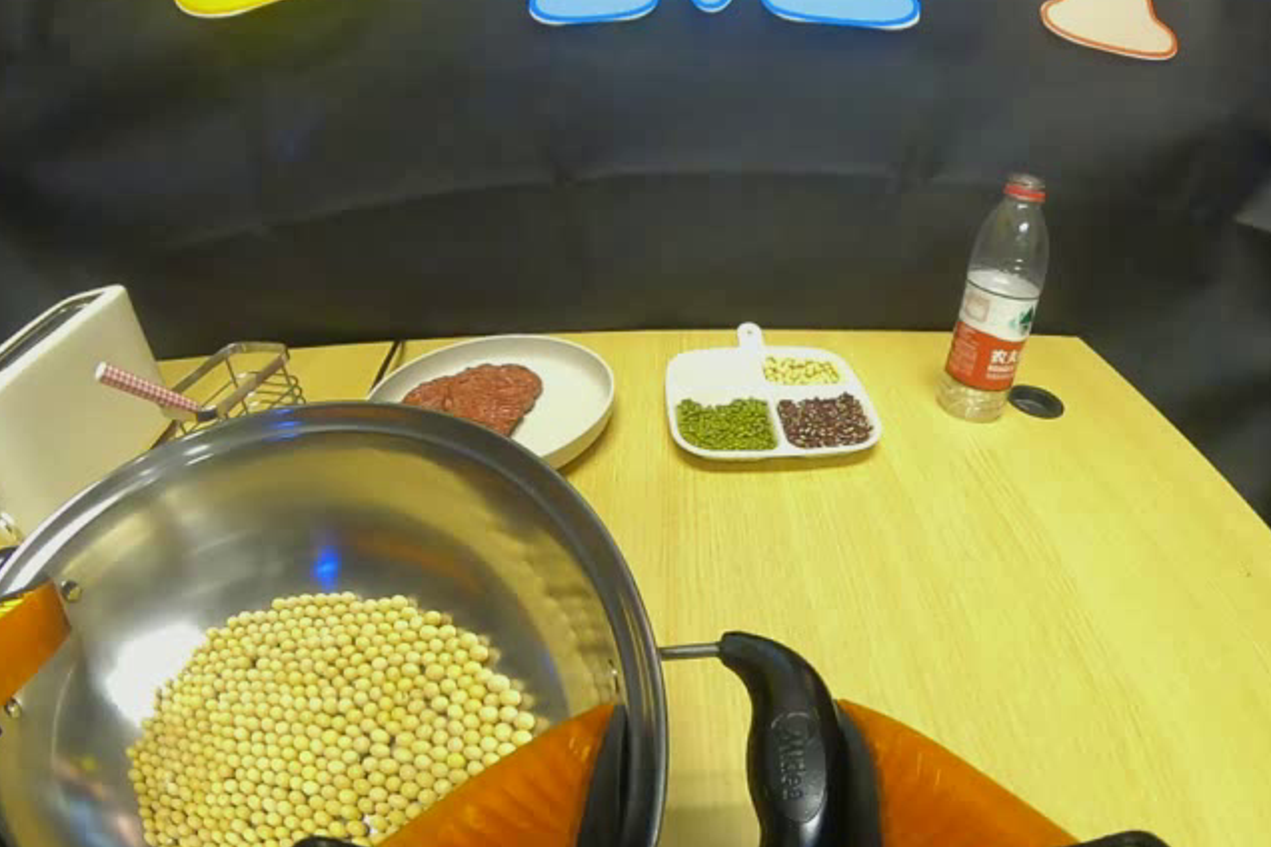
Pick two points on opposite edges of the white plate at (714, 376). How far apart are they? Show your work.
Actual size ≈ 16.4 cm
Edge pixels: (666, 391), (864, 391)
Size in the image = 864 - 666 = 198 px
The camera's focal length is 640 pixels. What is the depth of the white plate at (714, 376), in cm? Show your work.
Depth = focal length * actual size / size in the image = 640 * 16.4 / 198 = 53.0 cm
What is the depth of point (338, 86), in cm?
45.2
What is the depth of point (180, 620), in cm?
19.1
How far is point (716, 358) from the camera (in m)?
0.57
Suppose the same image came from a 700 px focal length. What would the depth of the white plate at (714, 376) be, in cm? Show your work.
Depth = focal length * actual size / size in the image = 700 * 16.4 / 198 = 58.0 cm
